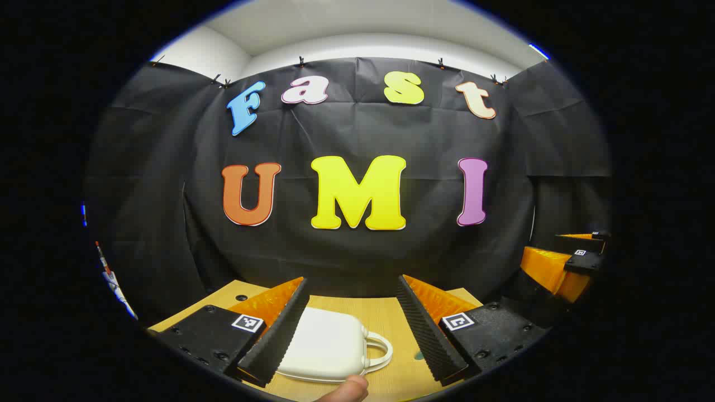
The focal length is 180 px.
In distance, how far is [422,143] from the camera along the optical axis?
0.550 m

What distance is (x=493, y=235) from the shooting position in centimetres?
55.6

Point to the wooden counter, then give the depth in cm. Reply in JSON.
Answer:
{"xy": [391, 318], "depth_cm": 41.4}

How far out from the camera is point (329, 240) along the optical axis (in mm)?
552

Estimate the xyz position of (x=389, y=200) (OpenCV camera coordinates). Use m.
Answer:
(0.103, -0.008, 0.545)

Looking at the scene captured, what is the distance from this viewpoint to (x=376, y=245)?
1.810 ft

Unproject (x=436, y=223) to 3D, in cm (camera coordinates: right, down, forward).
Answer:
(27.0, 8.0, 55.2)

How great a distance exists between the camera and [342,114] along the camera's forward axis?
1.801 feet

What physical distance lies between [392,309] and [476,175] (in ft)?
2.000

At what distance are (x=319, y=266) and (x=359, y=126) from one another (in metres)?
0.555

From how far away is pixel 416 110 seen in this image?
549 millimetres

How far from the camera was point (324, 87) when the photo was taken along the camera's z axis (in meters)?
0.548

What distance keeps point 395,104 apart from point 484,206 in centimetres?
54.5

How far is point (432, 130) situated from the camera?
0.552 metres

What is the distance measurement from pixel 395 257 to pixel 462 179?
0.391 m

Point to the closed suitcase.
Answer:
(327, 346)
